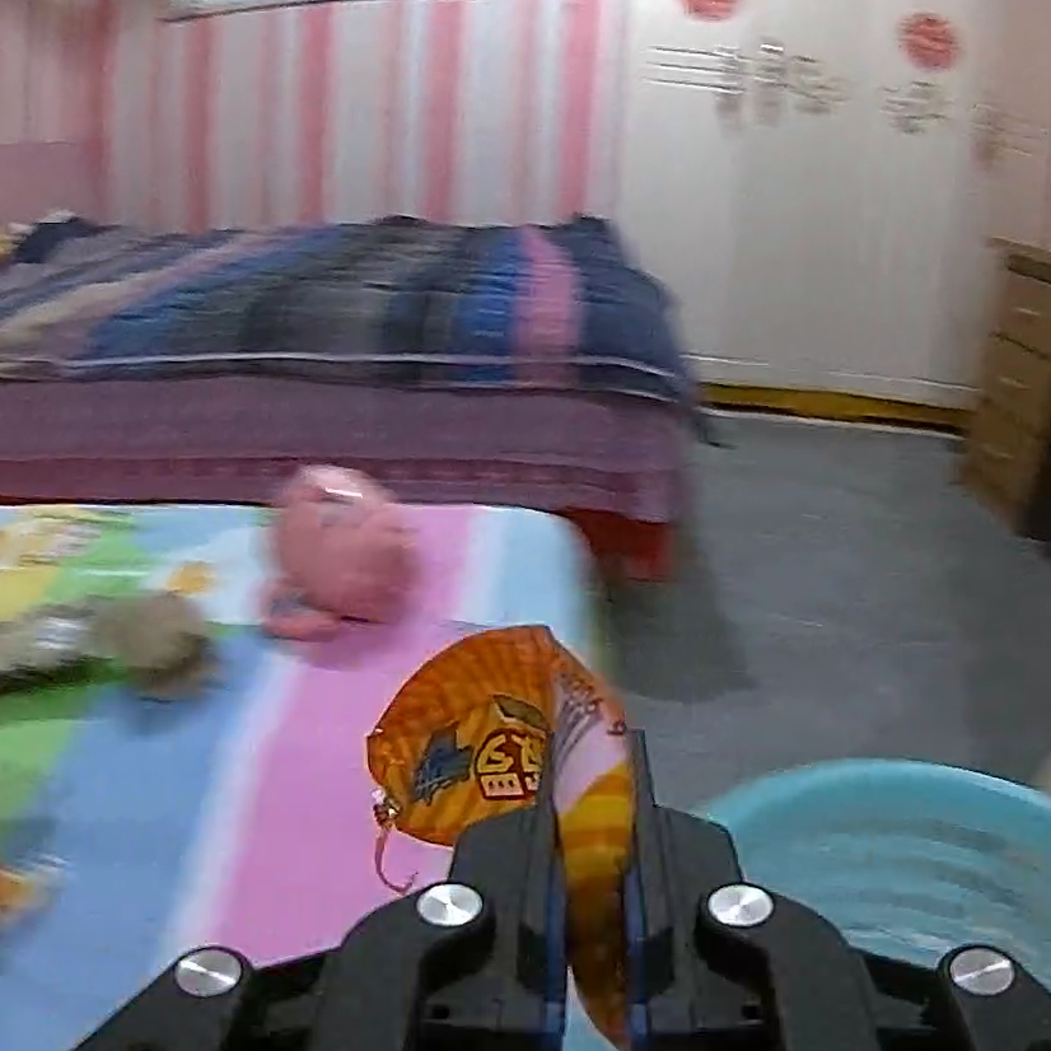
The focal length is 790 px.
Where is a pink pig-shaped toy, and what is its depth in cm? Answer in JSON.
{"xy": [341, 532], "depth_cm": 41.6}
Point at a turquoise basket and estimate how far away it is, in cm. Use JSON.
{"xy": [920, 859], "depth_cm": 34.0}
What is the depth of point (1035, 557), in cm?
173.7
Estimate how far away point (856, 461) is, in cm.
224.8
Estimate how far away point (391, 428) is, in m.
1.16
